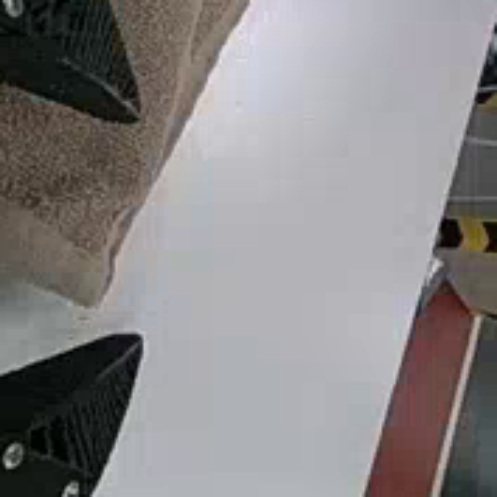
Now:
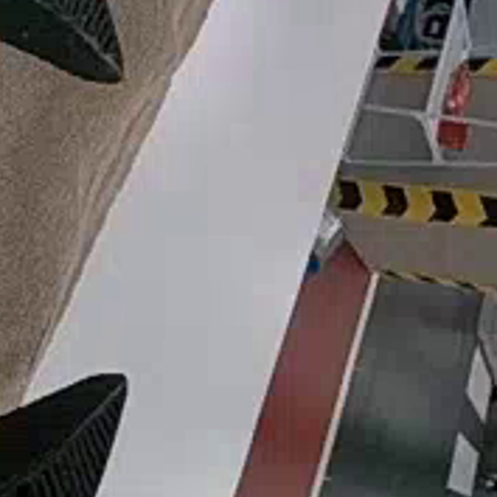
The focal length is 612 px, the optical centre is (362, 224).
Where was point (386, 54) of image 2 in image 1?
[482, 90]
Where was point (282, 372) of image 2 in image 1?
[384, 419]
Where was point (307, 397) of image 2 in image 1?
[411, 447]
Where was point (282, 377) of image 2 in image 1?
[384, 425]
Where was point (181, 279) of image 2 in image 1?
[291, 275]
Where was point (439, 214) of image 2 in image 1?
out of view
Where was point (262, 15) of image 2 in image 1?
out of view
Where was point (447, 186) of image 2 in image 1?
out of view
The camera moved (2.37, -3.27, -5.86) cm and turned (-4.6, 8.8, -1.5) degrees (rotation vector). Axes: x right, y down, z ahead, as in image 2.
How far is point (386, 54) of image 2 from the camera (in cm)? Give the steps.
In image 1: (482, 90)
Lens distortion: small
Corrected for the turn = (482, 90) rotated by (4.6, -8.8, 1.5) degrees = (392, 42)
Shift in y = 42 - 54 = -12 px
Pixels from centre = 42 - 224 = -182 px
Depth = (focal length * move down - pixels from centre * move ahead) / shift = (612 * (-3.27) - (-182) * (-5.86)) / (-12) = (-2001.24 - 1066.52) / (-12) = -3067.76 / (-12) = 255.6 cm
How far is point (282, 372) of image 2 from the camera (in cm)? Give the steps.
In image 1: (384, 419)
Lens distortion: small
Corrected for the turn = (384, 419) rotated by (4.6, -8.8, 1.5) degrees = (286, 366)
Shift in y = 366 - 372 = -6 px, too small to triangulate
Estimated depth: about 241.5 cm
